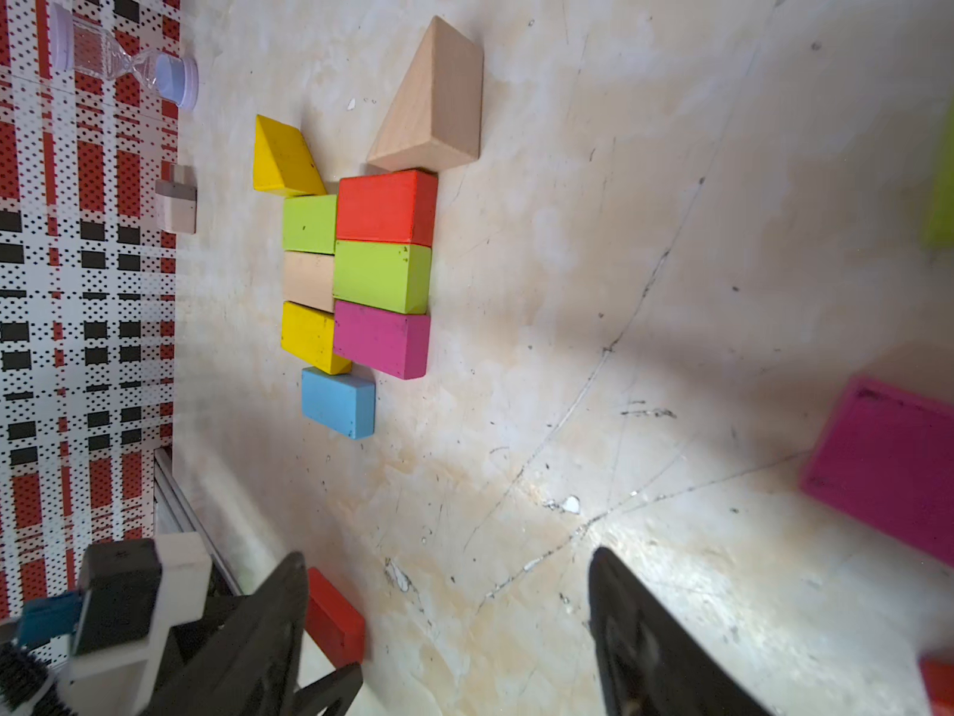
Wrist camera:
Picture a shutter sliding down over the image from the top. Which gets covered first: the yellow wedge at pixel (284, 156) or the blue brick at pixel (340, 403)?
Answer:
the yellow wedge
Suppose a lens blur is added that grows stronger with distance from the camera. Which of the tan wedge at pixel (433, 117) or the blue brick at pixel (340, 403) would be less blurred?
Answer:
the tan wedge
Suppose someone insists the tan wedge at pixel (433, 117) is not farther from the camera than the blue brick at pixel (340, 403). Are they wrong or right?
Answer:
right
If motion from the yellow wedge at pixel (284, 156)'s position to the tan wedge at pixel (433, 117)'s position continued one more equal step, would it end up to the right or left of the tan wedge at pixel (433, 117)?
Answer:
right
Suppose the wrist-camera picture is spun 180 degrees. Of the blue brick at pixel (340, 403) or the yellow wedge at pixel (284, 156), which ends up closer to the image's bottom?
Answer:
the yellow wedge
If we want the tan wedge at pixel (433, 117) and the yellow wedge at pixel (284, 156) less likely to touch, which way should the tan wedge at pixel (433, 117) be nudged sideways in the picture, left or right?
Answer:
right
